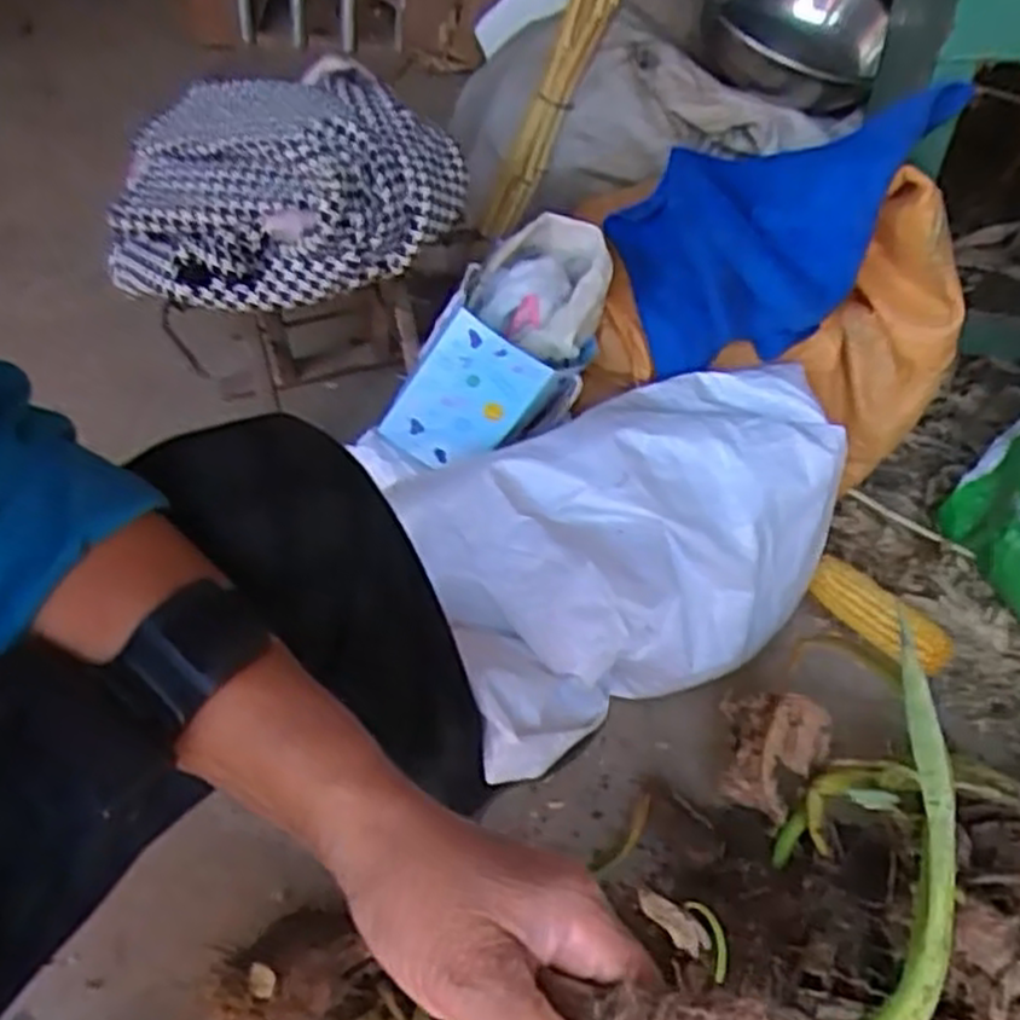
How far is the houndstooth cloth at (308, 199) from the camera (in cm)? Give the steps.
Edge pixels: (106, 222), (461, 151)
Physical span ~ 33.3 cm
Span in pixels = sqrt((461 - 106)**2 + (222 - 151)**2) = 362 px
Focal length ~ 960 px
Distance from the camera = focal length * physical span / span in pixels = 960 * 33.3 / 362 = 88.3 cm
